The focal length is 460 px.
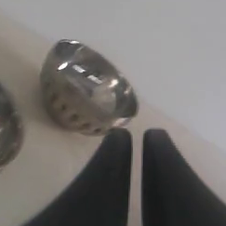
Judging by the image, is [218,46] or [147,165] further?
[218,46]

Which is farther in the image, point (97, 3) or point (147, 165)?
point (97, 3)

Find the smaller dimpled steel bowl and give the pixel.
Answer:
[87, 88]

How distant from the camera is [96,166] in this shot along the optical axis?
3.66 inches

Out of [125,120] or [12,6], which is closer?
[125,120]

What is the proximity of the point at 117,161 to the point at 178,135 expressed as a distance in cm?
68.9

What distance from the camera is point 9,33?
63.9 centimetres

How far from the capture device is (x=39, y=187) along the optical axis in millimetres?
466

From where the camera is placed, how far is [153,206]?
0.252 feet

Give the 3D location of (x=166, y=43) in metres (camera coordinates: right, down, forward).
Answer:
(0.087, -0.112, 0.728)

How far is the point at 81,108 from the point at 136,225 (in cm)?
44.0

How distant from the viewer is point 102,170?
3.55 inches

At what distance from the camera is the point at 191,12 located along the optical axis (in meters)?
0.691

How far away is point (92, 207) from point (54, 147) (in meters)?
0.452

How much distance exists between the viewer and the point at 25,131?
0.510 m

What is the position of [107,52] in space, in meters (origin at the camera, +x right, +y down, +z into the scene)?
(-0.009, -0.097, 0.736)

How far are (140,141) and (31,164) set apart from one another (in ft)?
1.287

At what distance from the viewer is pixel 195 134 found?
83.1 centimetres
